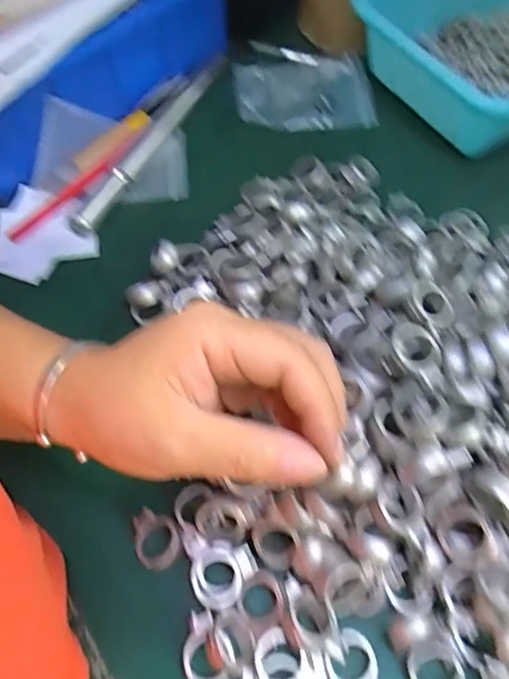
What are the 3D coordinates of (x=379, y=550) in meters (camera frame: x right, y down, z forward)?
(0.064, 0.107, 0.265)

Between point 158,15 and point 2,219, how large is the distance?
206 mm

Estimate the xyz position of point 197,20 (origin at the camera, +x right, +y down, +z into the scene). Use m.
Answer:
(-0.049, -0.275, 0.448)

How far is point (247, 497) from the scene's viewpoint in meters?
0.281

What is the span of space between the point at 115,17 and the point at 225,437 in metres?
0.375

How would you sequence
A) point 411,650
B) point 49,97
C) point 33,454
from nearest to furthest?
point 411,650 → point 33,454 → point 49,97

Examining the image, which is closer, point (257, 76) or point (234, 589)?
point (234, 589)

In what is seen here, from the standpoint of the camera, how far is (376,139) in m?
0.460

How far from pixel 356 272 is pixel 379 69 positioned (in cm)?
21.7

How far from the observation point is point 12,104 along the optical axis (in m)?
0.369

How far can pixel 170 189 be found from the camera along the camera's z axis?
1.527 feet

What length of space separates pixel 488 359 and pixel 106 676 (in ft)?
0.839

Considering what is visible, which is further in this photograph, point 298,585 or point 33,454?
point 33,454

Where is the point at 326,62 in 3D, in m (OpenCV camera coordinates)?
(0.067, -0.259, 0.487)

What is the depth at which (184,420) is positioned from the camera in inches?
7.27

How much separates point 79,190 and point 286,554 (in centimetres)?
32.3

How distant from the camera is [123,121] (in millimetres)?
460

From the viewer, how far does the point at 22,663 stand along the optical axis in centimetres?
20.3

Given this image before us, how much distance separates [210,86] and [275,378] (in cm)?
38.1

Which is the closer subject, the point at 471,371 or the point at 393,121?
the point at 471,371

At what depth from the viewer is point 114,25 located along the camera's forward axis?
405 mm

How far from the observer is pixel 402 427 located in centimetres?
26.3

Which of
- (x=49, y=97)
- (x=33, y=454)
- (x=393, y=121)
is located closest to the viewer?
(x=33, y=454)
